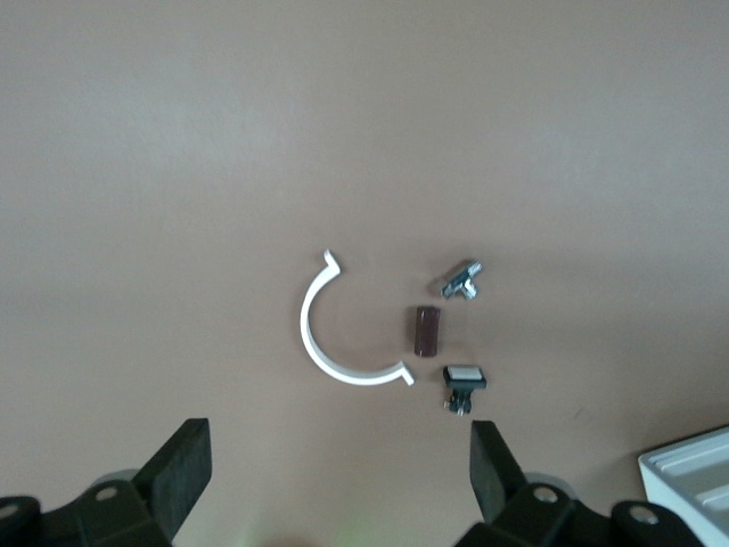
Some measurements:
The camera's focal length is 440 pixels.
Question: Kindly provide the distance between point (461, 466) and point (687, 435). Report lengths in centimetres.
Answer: about 32.8 centimetres

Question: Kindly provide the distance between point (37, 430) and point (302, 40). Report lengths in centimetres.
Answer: about 60.2 centimetres

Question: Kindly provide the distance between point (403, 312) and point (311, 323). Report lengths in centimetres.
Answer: about 11.9 centimetres

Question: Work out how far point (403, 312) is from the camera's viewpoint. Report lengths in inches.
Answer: about 22.4 inches

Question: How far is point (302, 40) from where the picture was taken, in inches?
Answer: about 19.6 inches

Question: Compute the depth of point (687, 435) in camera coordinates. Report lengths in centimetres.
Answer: about 62.7 centimetres

